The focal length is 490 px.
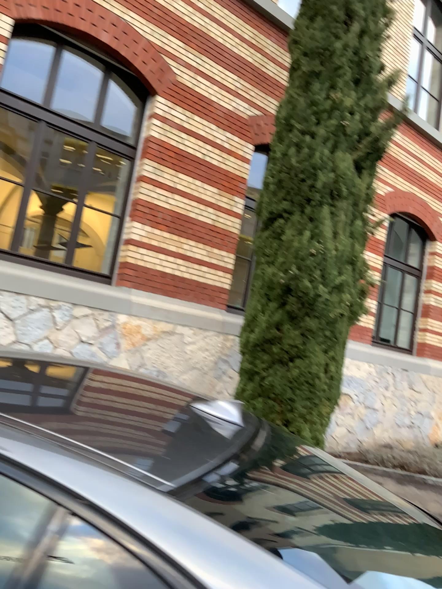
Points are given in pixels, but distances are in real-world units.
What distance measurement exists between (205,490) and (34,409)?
0.41 metres

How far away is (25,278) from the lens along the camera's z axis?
500cm

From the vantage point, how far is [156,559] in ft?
2.54

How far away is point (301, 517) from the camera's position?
125cm

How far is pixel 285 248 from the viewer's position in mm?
4984

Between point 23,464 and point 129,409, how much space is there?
0.35 meters

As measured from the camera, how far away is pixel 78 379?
1.26 meters

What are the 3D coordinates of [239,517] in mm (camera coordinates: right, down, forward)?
(35, 420, 897)

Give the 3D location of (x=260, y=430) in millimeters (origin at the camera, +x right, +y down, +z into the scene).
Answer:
(112, 399, 1378)

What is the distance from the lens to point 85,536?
2.61 feet

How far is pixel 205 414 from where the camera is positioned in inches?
54.1

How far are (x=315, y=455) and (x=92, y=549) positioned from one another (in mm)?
850

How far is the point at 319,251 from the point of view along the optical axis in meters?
4.97

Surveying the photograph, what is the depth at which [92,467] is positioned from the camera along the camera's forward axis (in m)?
0.89

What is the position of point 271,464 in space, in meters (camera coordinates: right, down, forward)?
(0.13, 0.44, 1.24)
